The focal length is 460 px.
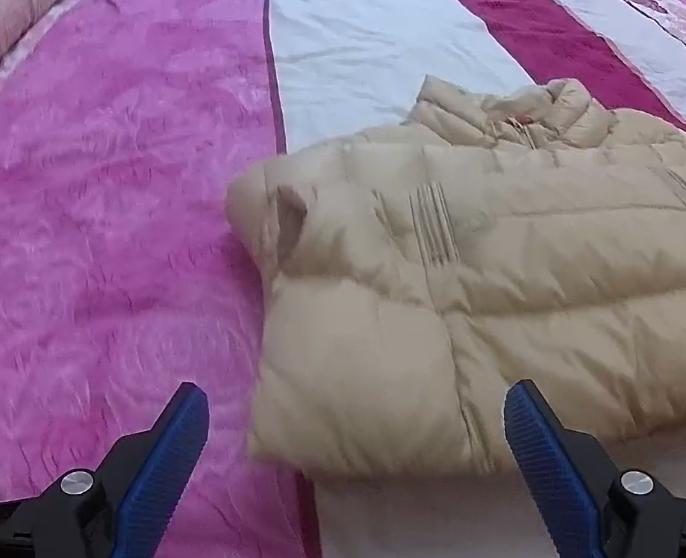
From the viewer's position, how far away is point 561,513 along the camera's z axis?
0.074 meters

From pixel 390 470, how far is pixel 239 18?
607 mm

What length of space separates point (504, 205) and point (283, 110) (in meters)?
0.279

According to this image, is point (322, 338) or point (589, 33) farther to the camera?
point (589, 33)

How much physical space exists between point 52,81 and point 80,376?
464 millimetres

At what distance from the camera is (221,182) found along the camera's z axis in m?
0.353

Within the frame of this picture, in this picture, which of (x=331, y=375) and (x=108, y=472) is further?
(x=331, y=375)

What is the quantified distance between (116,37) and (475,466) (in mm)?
687

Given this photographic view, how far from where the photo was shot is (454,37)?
19.81 inches

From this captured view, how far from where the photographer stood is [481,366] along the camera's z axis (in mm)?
161

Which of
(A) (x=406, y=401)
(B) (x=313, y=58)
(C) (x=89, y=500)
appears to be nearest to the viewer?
(C) (x=89, y=500)

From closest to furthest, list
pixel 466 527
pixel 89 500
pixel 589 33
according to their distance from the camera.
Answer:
pixel 89 500 < pixel 466 527 < pixel 589 33

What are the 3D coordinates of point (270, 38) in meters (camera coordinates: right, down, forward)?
(-0.090, -0.294, 0.506)

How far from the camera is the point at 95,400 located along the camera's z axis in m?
0.235

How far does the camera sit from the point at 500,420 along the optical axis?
0.481ft

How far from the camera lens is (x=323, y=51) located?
0.483 meters

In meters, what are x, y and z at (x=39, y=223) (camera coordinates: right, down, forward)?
(-0.259, -0.046, 0.330)

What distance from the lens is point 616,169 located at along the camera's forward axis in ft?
0.709

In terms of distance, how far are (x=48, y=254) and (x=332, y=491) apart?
27.7cm

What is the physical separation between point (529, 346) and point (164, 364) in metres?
0.196

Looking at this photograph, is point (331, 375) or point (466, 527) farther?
point (466, 527)

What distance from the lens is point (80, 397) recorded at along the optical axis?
23.6cm

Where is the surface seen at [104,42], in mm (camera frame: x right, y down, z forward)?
(-348, -339, 540)
